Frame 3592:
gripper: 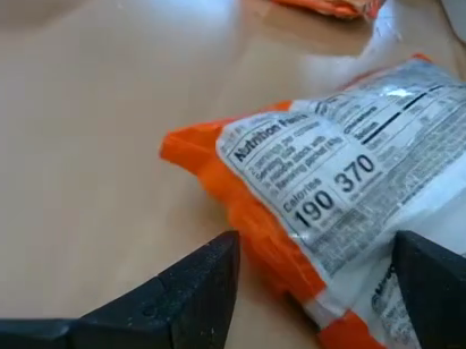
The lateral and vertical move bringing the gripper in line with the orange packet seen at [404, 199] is three centimetres to the right and one centimetre up.
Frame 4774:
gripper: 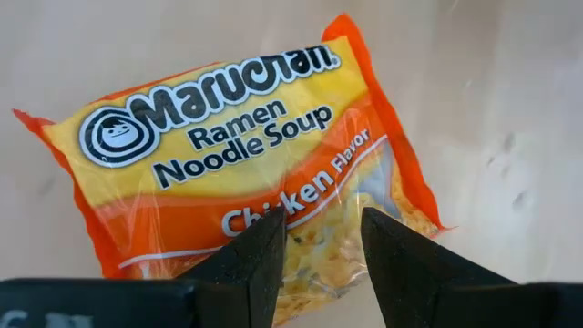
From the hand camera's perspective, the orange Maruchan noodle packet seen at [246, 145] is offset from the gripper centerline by three centimetres up.
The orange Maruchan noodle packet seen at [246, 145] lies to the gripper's left.
